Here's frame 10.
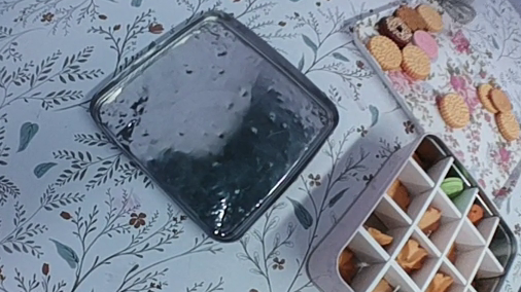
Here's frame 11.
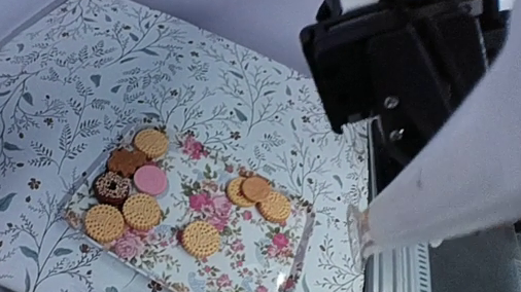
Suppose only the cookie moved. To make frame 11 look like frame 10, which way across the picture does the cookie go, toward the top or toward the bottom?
toward the top
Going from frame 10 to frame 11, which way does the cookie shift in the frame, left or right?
left
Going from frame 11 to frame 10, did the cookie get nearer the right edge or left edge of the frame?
right edge
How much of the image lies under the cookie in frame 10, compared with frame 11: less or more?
more
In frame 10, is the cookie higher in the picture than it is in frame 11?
yes
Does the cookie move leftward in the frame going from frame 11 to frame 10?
no
